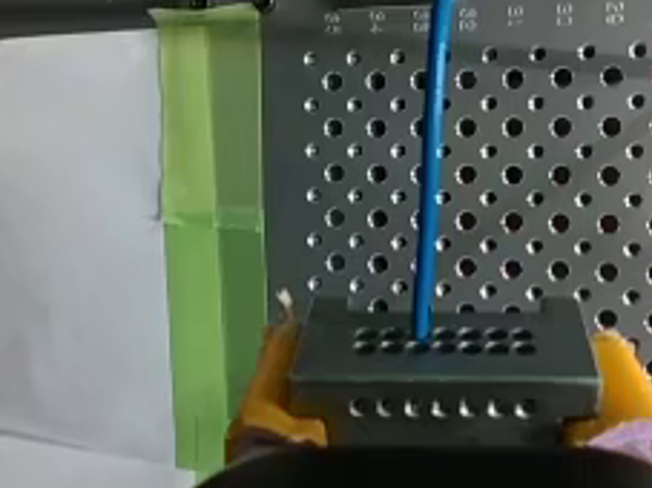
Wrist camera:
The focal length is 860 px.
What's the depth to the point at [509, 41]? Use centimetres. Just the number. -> 35
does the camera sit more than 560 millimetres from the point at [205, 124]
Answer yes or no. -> No
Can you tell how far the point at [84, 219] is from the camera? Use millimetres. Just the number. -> 437
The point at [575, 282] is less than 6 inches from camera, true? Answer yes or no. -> No
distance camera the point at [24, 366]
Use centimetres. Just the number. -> 47
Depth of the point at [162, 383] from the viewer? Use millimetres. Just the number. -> 433
